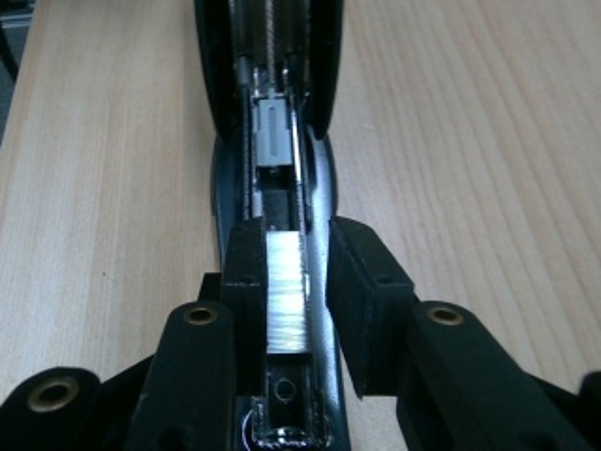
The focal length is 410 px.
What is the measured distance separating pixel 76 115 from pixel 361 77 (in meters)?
0.147

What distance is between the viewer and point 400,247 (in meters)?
0.174

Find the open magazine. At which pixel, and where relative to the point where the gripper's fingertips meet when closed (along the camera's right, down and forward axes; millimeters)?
(275, 141), offset (-7, -36, 31)

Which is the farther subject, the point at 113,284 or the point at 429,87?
the point at 429,87

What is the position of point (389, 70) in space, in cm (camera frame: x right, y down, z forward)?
(4.6, -8.0, 21.6)

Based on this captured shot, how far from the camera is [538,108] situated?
0.209m

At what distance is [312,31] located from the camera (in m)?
0.139

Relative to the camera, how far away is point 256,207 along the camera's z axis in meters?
0.135

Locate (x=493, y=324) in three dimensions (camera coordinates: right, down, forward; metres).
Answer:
(0.073, 0.038, 0.162)

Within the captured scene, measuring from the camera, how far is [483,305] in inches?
6.51

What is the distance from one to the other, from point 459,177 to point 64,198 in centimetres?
17.9

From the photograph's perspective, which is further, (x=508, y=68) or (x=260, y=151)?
(x=508, y=68)

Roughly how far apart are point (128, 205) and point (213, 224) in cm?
4.0

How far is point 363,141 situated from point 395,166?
0.063 feet

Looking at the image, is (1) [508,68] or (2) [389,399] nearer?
(2) [389,399]

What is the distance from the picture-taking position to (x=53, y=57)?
0.213m

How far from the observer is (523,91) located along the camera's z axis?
0.213 meters

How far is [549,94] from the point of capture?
212mm
